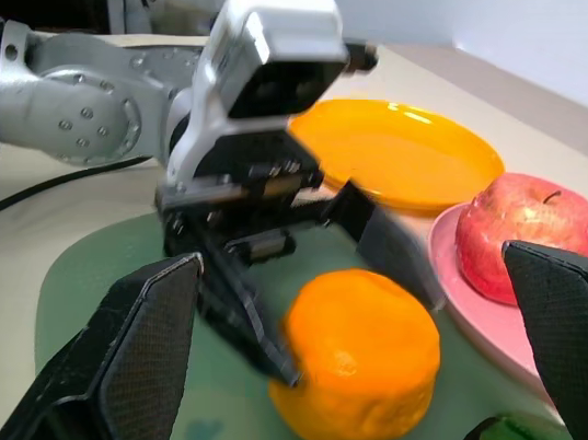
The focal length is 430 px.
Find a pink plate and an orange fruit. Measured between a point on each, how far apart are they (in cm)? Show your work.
Pink plate: at (494, 326), depth ≈ 24.3 cm
Orange fruit: at (362, 338), depth ≈ 15.6 cm
Difference in the image plane ≈ 8.6 cm
Depth difference = 24.3 − 15.6 = 8.7 cm
Straight-line distance = √(difference in the image plane² + depth difference²) = √(8.6² + 8.7²) = 12.2 cm
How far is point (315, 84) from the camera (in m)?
0.166
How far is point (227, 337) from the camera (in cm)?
15.5
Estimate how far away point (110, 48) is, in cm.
21.9
